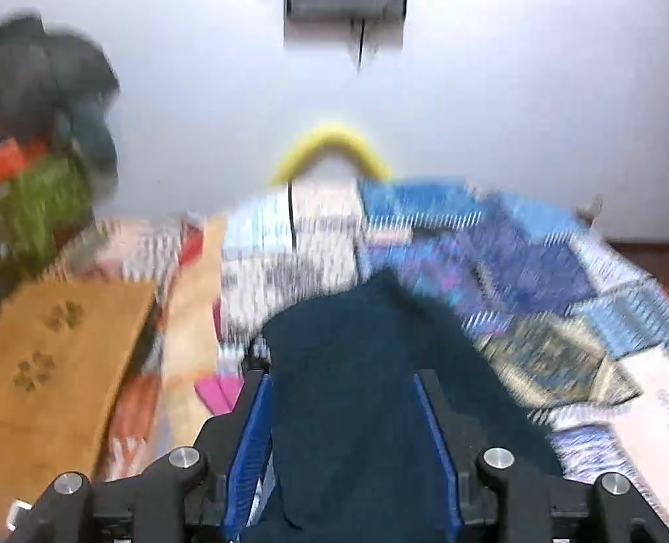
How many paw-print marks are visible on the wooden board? There are two paw-print marks visible on the board.
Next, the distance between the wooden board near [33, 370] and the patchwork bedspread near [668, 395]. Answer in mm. 898
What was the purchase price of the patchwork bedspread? The photo cannot show its price.
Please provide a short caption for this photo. Gripper over dark cloth on patchwork bedspread
